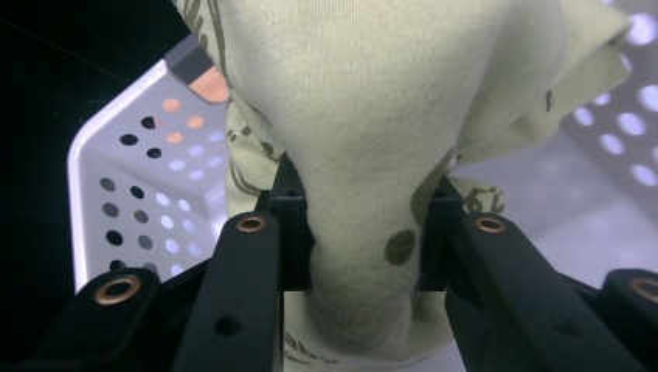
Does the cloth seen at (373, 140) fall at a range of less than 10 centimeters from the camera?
yep
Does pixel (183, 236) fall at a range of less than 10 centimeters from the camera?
nope
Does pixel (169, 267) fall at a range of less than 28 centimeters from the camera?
yep
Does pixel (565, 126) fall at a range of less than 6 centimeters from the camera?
nope
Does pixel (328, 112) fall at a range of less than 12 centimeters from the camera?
yep
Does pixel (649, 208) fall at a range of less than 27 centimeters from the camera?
yep
